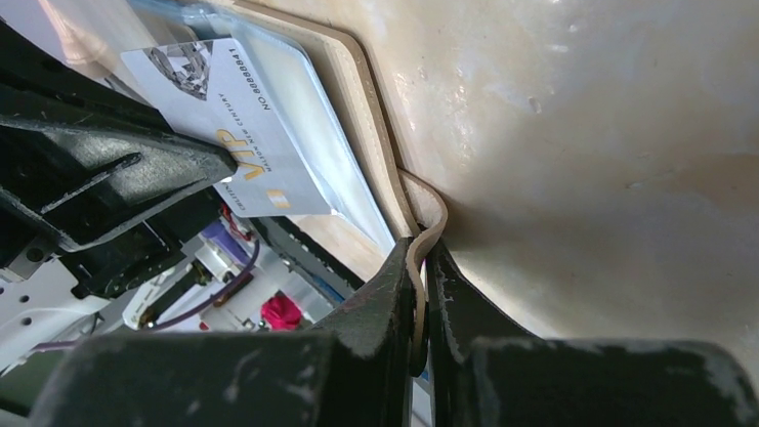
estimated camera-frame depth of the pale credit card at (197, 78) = 15.1 cm.
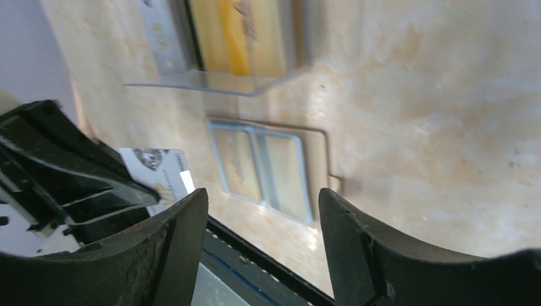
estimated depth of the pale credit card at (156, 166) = 21.6 cm.
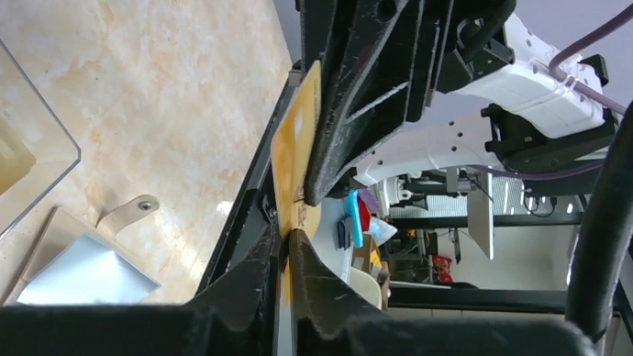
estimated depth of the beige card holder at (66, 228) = 29.6 cm.
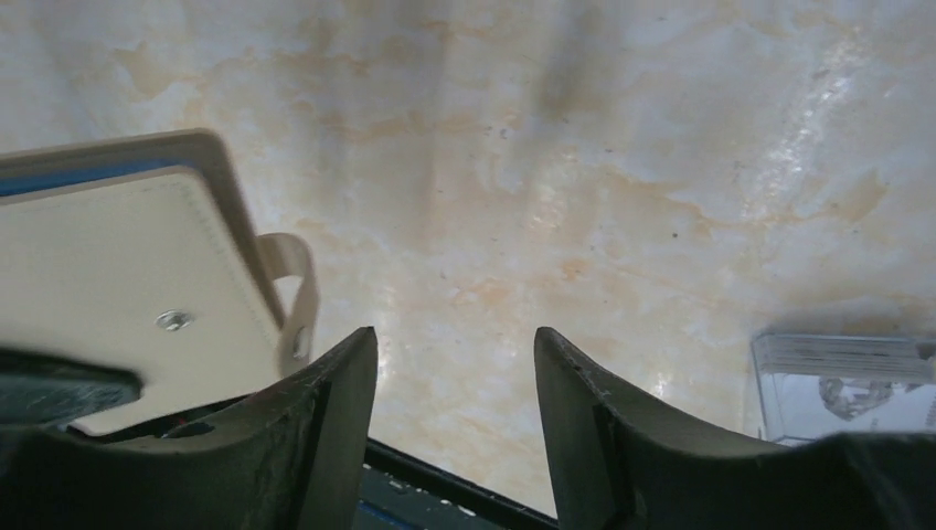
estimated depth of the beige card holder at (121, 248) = 11.6 cm.
